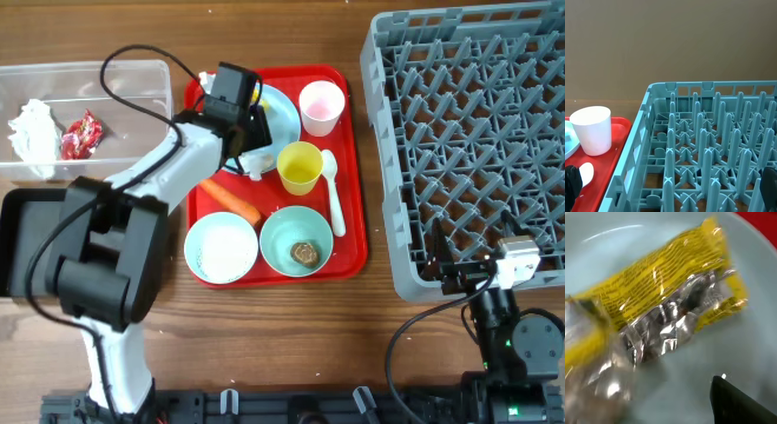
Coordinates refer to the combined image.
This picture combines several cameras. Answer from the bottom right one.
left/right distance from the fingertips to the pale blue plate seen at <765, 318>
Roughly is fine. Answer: It comes to 8 centimetres right.
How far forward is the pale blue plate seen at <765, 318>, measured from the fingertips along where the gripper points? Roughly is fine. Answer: I'd say 5 centimetres.
